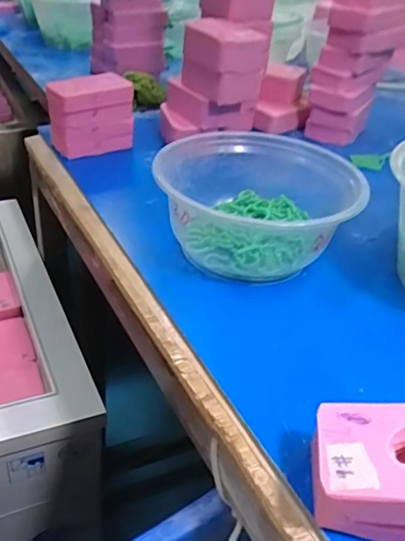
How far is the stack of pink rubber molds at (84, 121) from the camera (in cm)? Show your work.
Edge pixels: (49, 114), (133, 115)
True size ≈ 8.0 cm
Size in the image = √((133 − 49)² + (115 − 114)²) = 84 px
Focal length ≈ 530 px
Distance from the camera = focal length × true size / size in the image = 530 × 8.0 / 84 = 50.5 cm
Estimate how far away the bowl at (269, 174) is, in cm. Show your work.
Edge pixels: (157, 185), (369, 185)
True size ≈ 14.9 cm
Size in the image = 369 − 157 = 212 px
Distance from the camera = focal length × true size / size in the image = 530 × 14.9 / 212 = 37.2 cm
